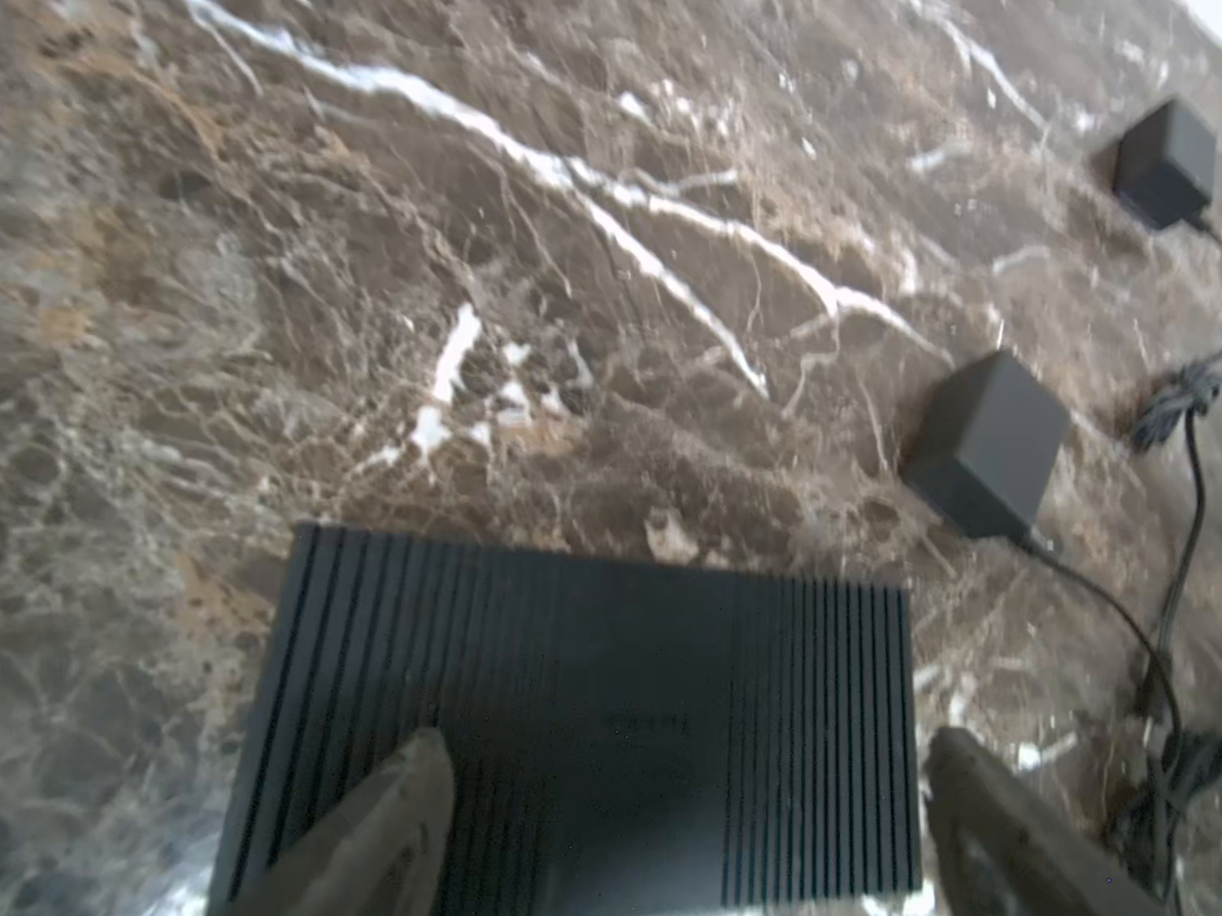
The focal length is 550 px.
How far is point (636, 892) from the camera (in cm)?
10.4
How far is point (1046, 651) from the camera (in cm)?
19.2
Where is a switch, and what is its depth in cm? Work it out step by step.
Location: (588, 684)
Endpoints: (251, 715), (914, 787)
Size in pixels = √((914 − 251)² + (787 − 715)²) = 667 px
True size ≈ 13.8 cm
Depth = focal length × true size ÷ size in pixels = 550 × 13.8 ÷ 667 = 11.4 cm
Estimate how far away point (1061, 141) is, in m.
0.27
